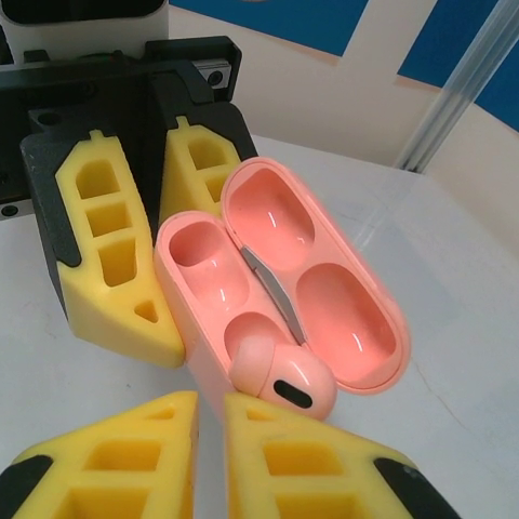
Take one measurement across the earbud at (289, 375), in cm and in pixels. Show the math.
Actual span: about 2.2 cm
Endpoints: (234, 356), (336, 392)
Span in pixels = sqrt((336 - 234)^2 + (392 - 356)^2) = 108 px
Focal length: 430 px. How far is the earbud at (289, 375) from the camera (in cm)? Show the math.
Depth = focal length * actual span / span in pixels = 430 * 2.2 / 108 = 8.8 cm
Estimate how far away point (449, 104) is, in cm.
73.4
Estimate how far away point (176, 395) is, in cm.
8.6
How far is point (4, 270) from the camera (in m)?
0.31
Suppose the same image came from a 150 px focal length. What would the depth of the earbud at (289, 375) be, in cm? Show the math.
Depth = focal length * actual span / span in pixels = 150 * 2.2 / 108 = 3.1 cm
